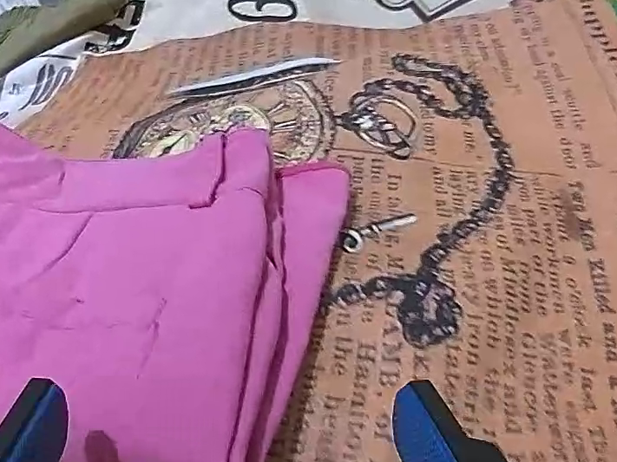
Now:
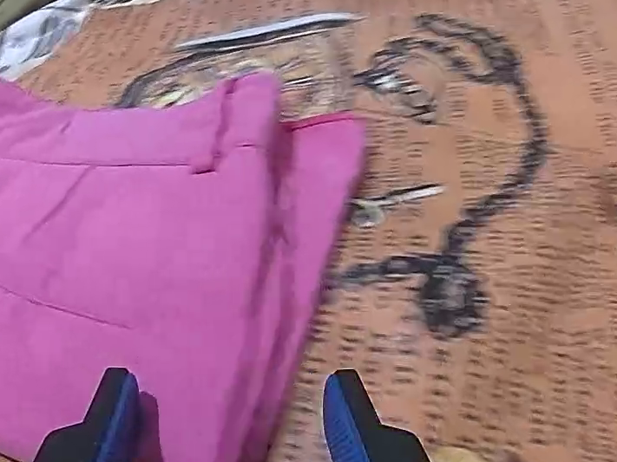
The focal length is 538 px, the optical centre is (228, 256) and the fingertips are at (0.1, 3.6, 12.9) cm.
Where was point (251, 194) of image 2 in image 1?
[249, 230]
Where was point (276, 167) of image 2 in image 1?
[269, 208]
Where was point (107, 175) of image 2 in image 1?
[110, 217]
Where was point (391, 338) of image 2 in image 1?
[377, 347]
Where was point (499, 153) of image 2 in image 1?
[469, 182]
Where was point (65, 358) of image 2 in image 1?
[75, 381]
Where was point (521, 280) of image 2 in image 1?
[491, 292]
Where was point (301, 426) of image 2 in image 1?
[304, 424]
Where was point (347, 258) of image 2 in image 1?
[335, 281]
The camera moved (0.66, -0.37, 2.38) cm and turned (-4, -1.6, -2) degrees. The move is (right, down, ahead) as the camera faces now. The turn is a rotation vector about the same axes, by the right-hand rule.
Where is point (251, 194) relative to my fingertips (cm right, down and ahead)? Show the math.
In image 1: (249, 230)
Lens distortion: small
With the camera's turn undone = (249, 230) rotated by (4, 1.6, 2) degrees = (266, 193)
Shift in x = 266 - 251 = 15 px
Pixels from centre = 266 - 228 = 38 px
Depth = (focal length * move right - pixels from centre * move ahead) / shift = (538 * 0.66 - 38 * 2.38) / 15 = (355.08 - 90.44) / 15 = 264.64 / 15 = 17.6 cm
Right of the camera = (x - centre x) * depth / focal length = (251 - 228) * 17.6 / 538 = 0.8 cm
Down from the camera = (y - centre y) * depth / focal length = (194 - 256) * 17.6 / 538 = -2.0 cm
Offset = (right, down, depth) - fingertips = (0.8, -2.0, 17.6) - (0.1, 3.6, 12.9) = (0.7, -5.6, 4.7) cm
Between the fingers? no
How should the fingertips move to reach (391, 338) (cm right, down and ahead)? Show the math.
In image 1: (377, 347)
Lens distortion: small
With the camera's turn undone = (377, 347) rotated by (4, 1.6, 2) degrees = (389, 315)
Shift in y = 315 - 338 = -23 px
Pixels from centre = 315 - 256 = 59 px
Depth = (focal length * move down - pixels from centre * move ahead) / shift = (538 * (-0.37) - 59 * 2.38) / (-23) = (-199.06 - 140.42) / (-23) = -339.48 / (-23) = 14.8 cm
Right of the camera ≈ 4.7 cm
Down from the camera ≈ 2.3 cm
Offset = (right, down, depth) - fingertips = (4.7, 2.3, 14.8) - (0.1, 3.6, 12.9) = (4.6, -1.3, 1.9) cm
Between the fingers? no
